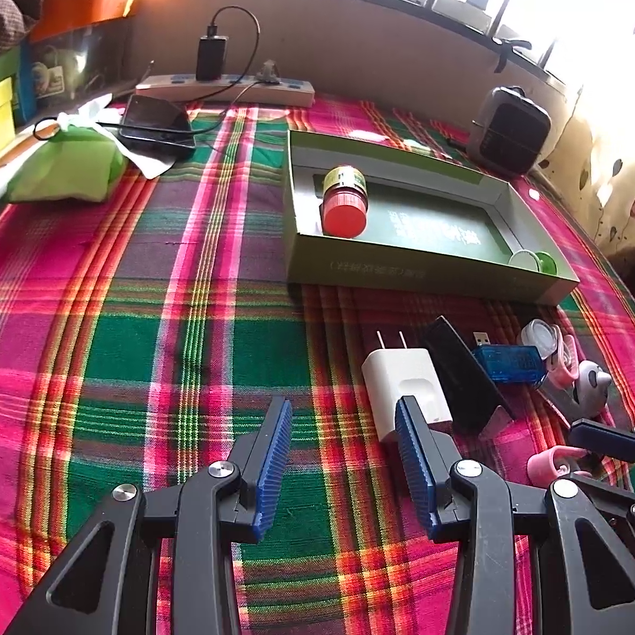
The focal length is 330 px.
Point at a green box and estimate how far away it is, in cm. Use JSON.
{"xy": [444, 227], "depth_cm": 26.6}
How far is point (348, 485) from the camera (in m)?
0.127
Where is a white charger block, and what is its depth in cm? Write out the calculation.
Pixel: (394, 373)
Endpoints: (369, 399), (437, 379)
Apparent size = √((437 − 369)² + (399 − 379)²) = 71 px
Real size ≈ 3.3 cm
Depth = focal length × real size ÷ apparent size = 330 × 3.3 ÷ 71 = 15.3 cm
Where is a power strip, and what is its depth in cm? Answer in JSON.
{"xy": [170, 87], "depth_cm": 31.1}
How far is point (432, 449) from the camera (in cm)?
8.7
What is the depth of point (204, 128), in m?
0.284
